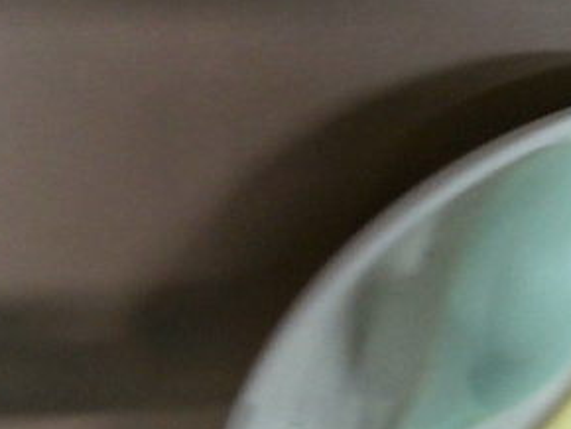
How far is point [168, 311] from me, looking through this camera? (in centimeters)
17.0
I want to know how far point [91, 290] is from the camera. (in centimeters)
16.3
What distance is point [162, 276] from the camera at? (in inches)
6.5
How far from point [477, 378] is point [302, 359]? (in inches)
1.6
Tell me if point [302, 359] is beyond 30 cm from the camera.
no
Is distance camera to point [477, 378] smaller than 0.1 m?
no
